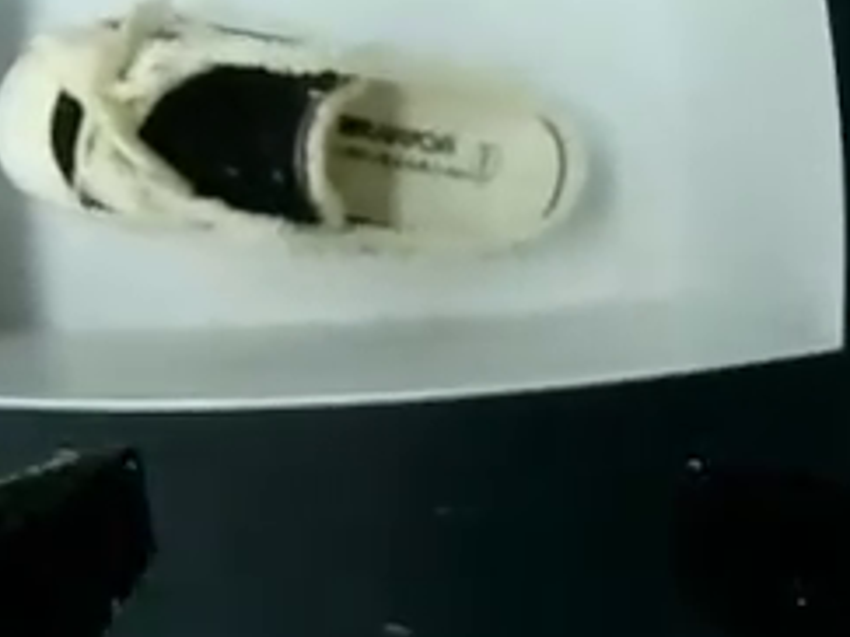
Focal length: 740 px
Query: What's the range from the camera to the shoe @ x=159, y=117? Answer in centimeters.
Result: Approximately 27.7 cm.
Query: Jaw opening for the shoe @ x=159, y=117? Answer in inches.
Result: Approximately 2.8 in.
